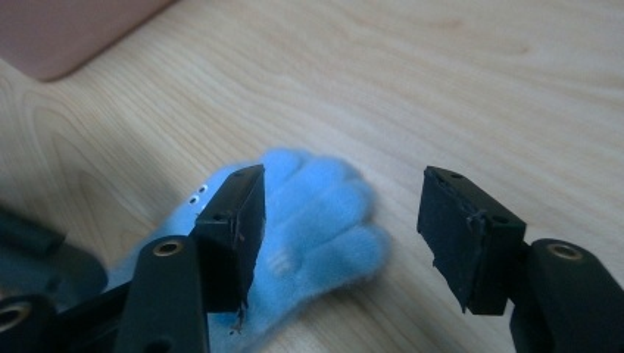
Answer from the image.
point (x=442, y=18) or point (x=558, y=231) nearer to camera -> Point (x=558, y=231).
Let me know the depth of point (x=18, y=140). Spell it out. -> Nine inches.
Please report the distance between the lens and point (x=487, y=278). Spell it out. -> Three inches.
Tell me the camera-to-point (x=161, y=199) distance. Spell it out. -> Seven inches.
